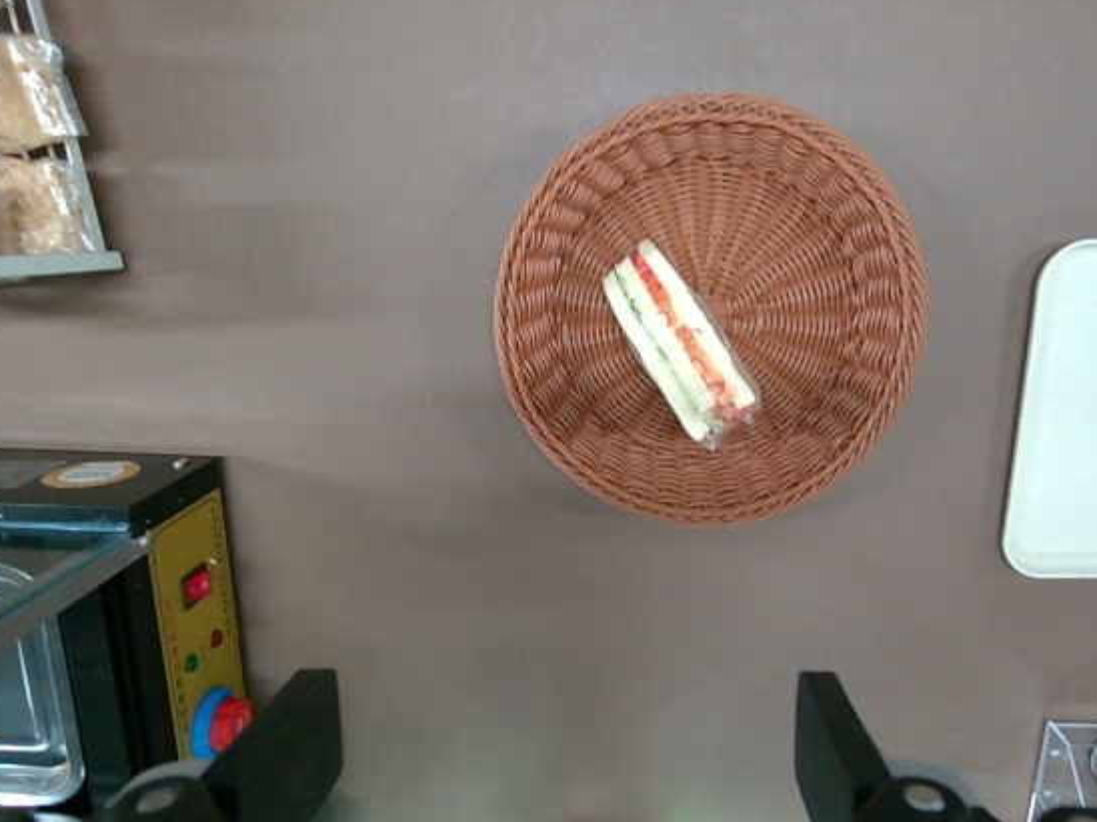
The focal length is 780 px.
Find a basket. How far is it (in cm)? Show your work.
Location: (775, 219)
Edges: (495, 310), (923, 310)
Span in pixels = 923 - 495 = 428 px
Actual span: about 29.0 cm
Depth = focal length * actual span / span in pixels = 780 * 29.0 / 428 = 52.9 cm
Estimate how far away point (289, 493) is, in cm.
63.1
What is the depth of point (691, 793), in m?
0.697
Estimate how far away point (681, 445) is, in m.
0.596
